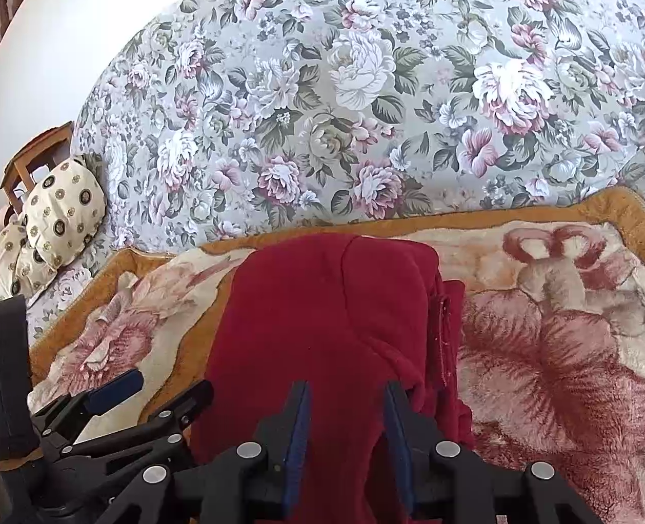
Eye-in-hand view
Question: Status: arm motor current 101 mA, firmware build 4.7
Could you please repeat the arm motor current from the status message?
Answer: The arm motor current is 101 mA.

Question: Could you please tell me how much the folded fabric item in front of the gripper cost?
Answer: Can't tell from the photo.

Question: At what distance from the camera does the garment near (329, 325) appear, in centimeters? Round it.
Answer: About 20 centimetres

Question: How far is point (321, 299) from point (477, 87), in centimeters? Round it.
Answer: About 38 centimetres

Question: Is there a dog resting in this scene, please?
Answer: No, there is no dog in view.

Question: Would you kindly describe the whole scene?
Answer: A folded red fabric item lies on a plush blanket with a large flower design, in front of a surface covered in grey floral fabric. Black gripper jaws reach in from the bottom edge. On the left are a cream fabric item with dark round motifs and part of a wooden frame.

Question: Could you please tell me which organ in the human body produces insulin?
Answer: The pancreas.

